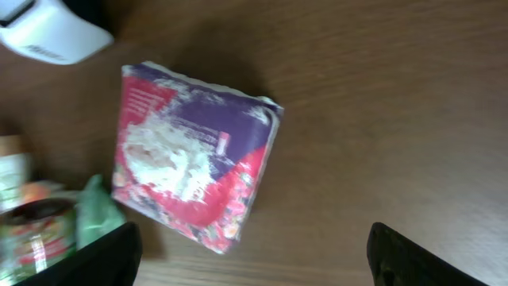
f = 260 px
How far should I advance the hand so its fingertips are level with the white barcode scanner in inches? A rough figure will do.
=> 7 in
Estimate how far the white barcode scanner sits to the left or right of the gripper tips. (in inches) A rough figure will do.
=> 7 in left
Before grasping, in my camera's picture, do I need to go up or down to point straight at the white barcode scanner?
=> Up
